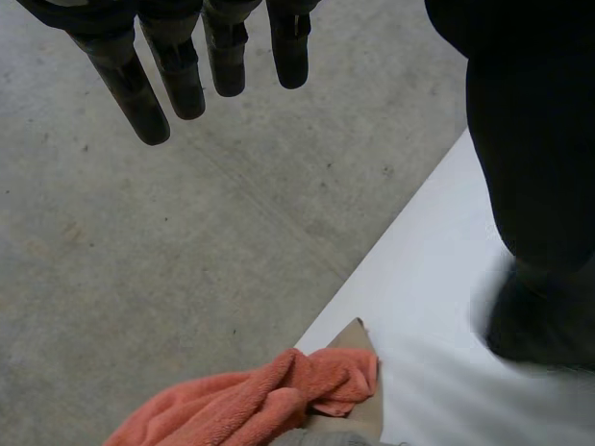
> Kindly provide the distance between the spot at pixel 458,254 and the grey cloth located at 335,442.
Just about 25.8 cm.
> The spot at pixel 33,308 and the orange towel located at 243,405: which is further from the camera?
I'd go with the spot at pixel 33,308.
> Now find how far the orange towel located at 243,405 is from the spot at pixel 372,316.
It's about 23.5 cm.
